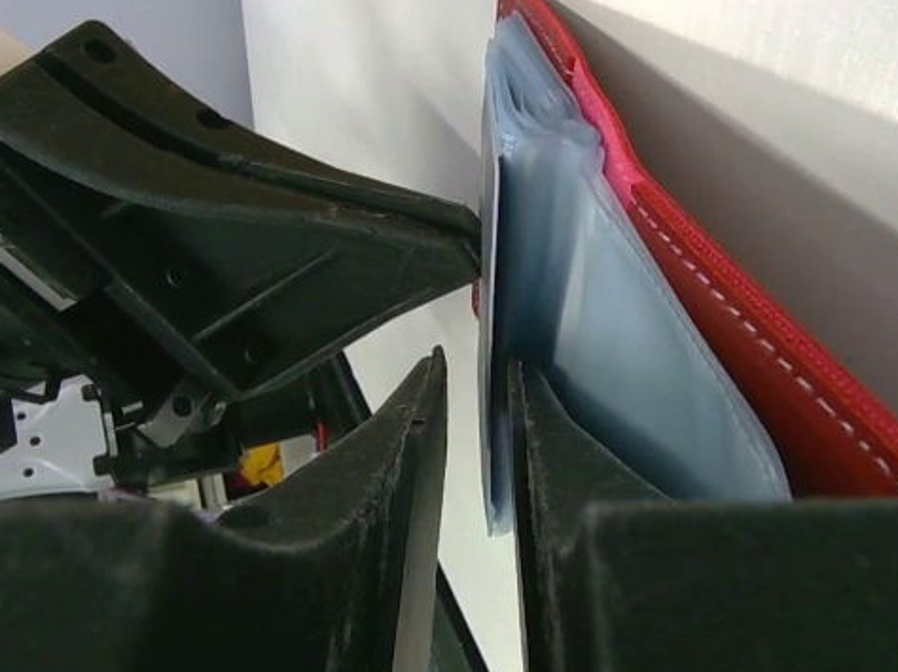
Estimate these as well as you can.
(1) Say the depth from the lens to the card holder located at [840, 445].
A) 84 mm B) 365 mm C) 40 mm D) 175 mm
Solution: A)
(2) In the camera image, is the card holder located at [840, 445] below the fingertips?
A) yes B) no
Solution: A)
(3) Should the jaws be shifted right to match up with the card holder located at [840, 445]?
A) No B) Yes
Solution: B)
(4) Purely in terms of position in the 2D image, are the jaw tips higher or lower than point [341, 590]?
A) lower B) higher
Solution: B)
